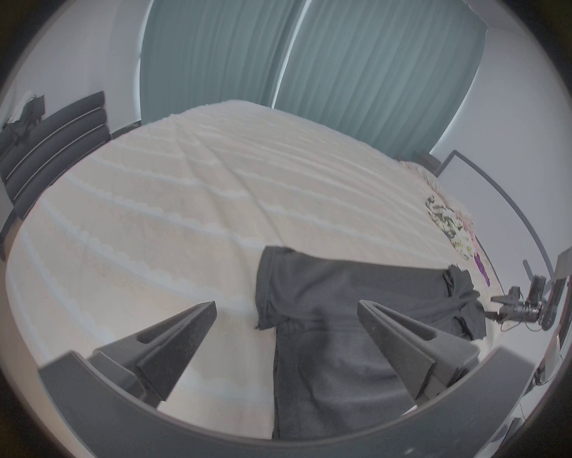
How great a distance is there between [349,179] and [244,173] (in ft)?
0.973

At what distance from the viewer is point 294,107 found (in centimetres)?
117.2

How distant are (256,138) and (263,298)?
1.488 ft

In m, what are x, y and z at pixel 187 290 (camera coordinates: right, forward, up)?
(-0.097, 0.129, -0.060)

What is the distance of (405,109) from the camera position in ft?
3.369

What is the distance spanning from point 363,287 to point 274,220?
15.1 cm

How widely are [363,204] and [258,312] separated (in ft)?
1.067

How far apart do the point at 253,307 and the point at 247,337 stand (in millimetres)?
29

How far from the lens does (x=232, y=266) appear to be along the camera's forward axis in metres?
0.160

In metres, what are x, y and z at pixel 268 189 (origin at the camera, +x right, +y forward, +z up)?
(-0.031, 0.267, 0.070)

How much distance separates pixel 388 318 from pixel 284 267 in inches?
4.26

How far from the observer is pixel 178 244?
155mm

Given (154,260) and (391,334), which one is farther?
(154,260)

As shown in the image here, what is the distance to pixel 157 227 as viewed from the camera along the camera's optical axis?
6.23 inches

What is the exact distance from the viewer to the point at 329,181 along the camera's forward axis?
1.183 ft

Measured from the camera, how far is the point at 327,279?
0.541 feet

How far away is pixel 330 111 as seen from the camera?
116.8 cm

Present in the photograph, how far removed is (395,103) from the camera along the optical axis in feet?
3.318

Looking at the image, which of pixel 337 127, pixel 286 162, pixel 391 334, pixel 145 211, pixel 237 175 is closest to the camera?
pixel 391 334

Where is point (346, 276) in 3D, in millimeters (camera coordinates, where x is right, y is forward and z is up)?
(75, 178, -59)

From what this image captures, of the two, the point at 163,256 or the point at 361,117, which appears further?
the point at 361,117

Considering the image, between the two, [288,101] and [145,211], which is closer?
[145,211]

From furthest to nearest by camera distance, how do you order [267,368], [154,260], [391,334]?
1. [154,260]
2. [267,368]
3. [391,334]
